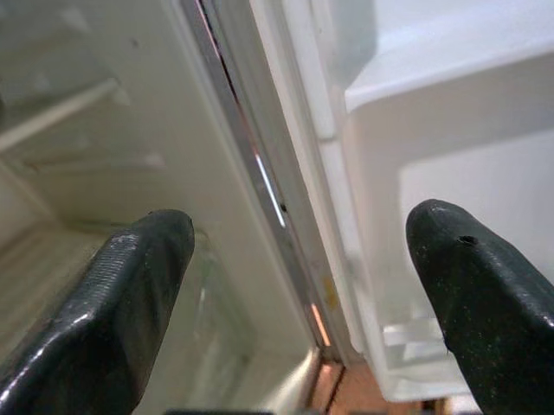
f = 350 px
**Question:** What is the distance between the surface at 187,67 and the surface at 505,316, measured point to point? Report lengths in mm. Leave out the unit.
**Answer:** 257

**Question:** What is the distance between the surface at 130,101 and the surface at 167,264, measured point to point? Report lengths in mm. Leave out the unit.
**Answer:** 264

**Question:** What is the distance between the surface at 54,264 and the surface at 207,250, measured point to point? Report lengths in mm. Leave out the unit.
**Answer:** 181

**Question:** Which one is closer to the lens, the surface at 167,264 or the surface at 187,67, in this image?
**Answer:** surface at 167,264

